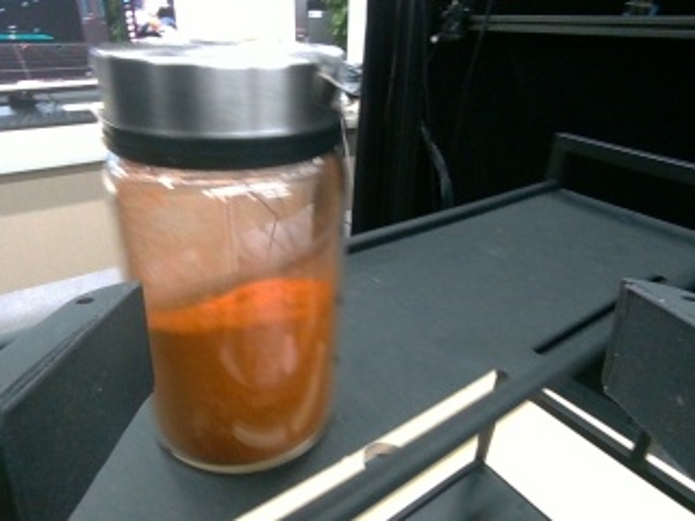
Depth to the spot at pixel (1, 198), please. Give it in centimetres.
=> 123.1
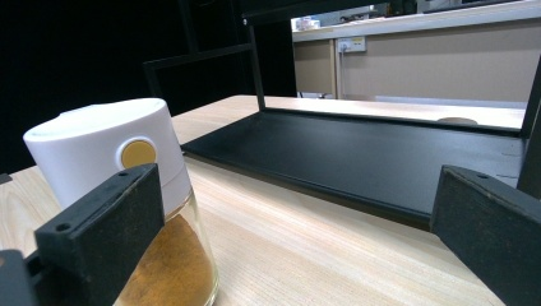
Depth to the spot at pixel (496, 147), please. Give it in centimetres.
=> 31.5
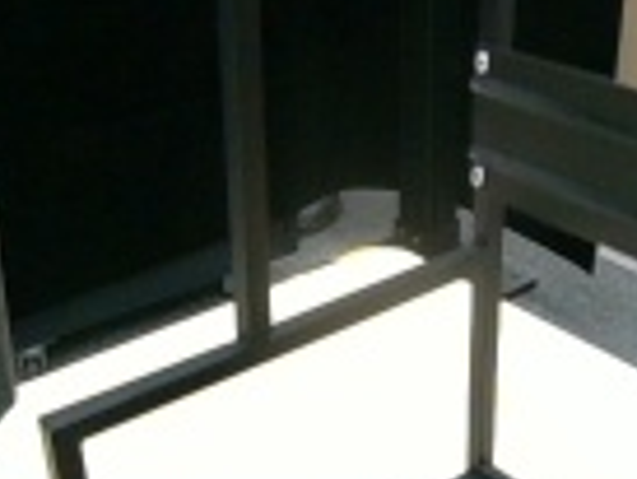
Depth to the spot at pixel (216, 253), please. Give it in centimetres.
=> 178.1
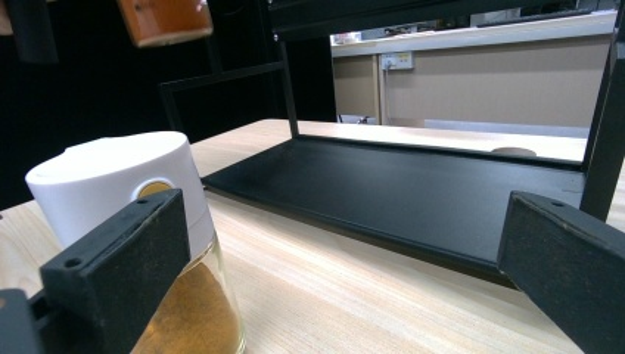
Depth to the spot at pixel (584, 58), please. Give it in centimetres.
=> 125.3
